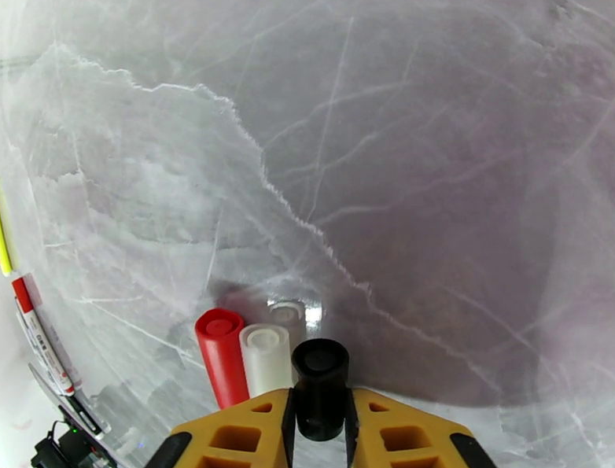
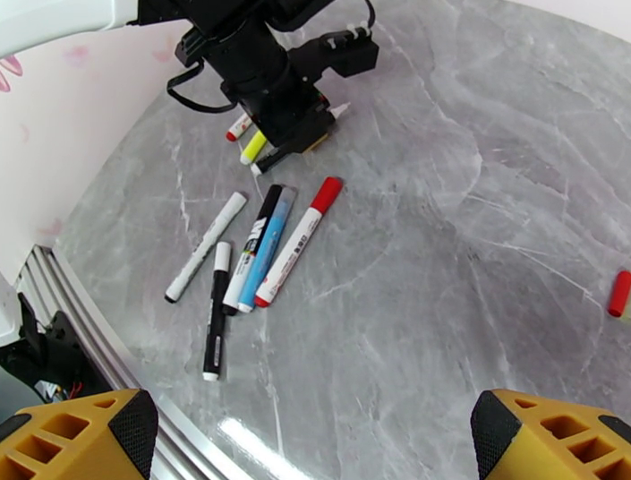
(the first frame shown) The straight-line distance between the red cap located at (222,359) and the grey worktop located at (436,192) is 8 cm.
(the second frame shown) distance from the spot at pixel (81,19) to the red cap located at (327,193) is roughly 28 cm
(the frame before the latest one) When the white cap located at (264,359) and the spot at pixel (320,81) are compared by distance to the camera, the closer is the spot at pixel (320,81).
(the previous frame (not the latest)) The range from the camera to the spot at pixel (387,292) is 8 cm.
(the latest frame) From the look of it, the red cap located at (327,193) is 37 cm from the camera.
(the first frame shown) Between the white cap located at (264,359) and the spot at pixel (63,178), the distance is 14 cm.
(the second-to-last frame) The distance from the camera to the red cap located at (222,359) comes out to 10 cm.
